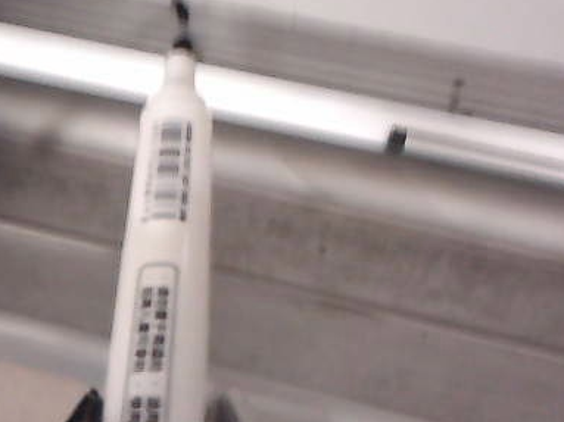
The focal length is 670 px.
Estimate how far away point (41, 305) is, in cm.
14.0
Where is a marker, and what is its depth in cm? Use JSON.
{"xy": [156, 368], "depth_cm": 9.6}
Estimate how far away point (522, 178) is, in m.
0.158
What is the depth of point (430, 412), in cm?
12.8
